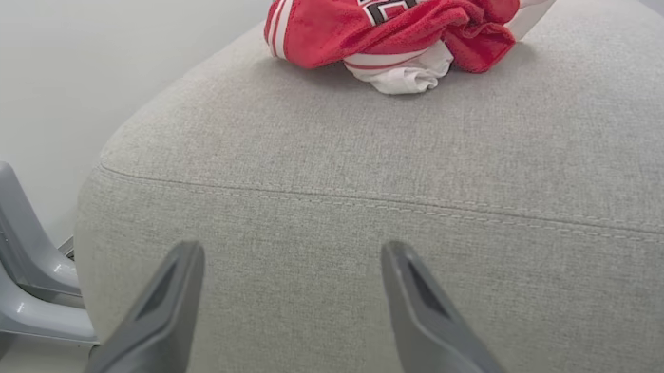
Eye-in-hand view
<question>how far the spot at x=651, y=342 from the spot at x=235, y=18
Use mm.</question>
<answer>Somewhere around 1132 millimetres.</answer>
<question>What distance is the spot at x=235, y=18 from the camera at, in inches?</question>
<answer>Maybe 46.1 inches.</answer>
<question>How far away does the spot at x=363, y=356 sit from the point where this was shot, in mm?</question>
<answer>Estimated at 290 millimetres.</answer>
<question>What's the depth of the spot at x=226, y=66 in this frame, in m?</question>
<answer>Somewhere near 0.431 metres.</answer>
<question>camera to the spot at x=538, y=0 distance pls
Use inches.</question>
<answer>Estimated at 13.8 inches.</answer>
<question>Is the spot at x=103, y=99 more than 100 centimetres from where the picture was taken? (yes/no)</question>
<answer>no</answer>
